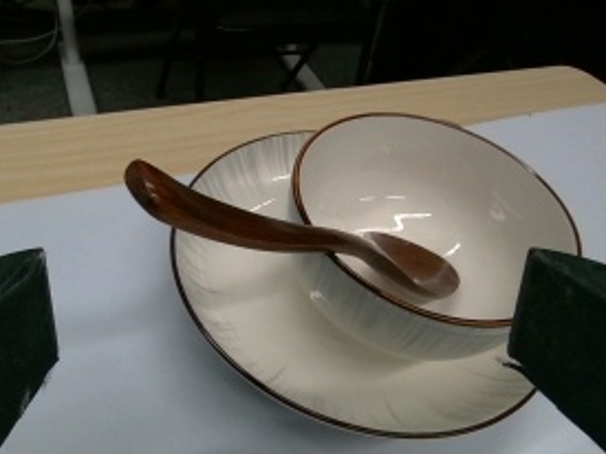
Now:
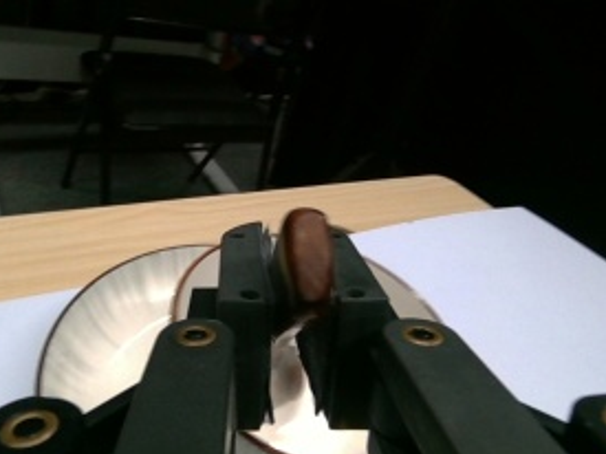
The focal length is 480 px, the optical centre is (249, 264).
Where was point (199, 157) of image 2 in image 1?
[292, 62]
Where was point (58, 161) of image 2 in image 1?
[152, 71]
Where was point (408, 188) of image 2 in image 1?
[530, 80]
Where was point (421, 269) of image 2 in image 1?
[539, 164]
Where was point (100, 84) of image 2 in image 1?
out of view
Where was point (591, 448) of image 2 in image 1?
on the gripper
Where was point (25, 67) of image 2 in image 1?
out of view
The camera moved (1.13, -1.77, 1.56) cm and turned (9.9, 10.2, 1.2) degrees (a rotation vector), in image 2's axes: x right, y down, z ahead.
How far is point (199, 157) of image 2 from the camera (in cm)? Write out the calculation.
Same point in image 1: (292, 62)
Lens distortion: small
With the camera's turn undone = (292, 62) rotated by (-9.9, -10.2, -1.2) degrees = (203, 154)
Disparity in x = 203 - 199 = 4 px, too small to triangulate
Estimated depth ≈ 172.4 cm
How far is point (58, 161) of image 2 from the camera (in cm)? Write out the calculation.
Same point in image 1: (152, 71)
Lens distortion: small
With the camera's turn undone = (152, 71) rotated by (-9.9, -10.2, -1.2) degrees = (63, 158)
Disparity in x = 63 - 58 = 5 px, too small to triangulate
Estimated depth ≈ 158.0 cm
